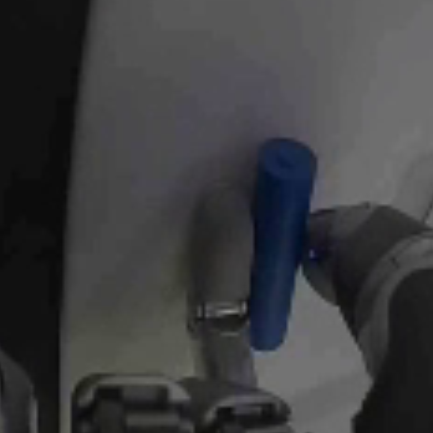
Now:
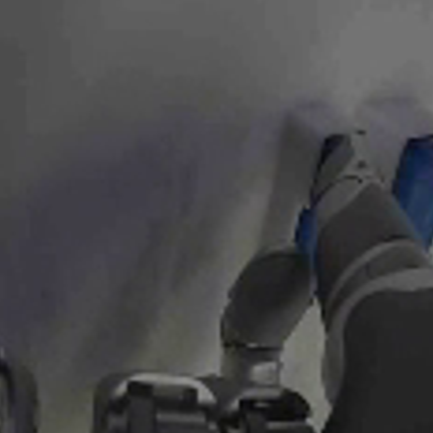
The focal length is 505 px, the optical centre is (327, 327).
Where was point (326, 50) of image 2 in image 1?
out of view
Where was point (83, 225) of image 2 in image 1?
[239, 217]
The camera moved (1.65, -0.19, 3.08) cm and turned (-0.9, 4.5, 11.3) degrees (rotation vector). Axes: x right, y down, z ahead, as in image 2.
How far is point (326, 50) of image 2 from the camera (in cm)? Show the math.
In image 1: out of view, so can't triangulate
Estimated depth ≈ 14.6 cm
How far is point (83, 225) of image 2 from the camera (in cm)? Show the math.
In image 1: (239, 217)
Lens distortion: too large to triangulate
Estimated depth ≈ 11.2 cm
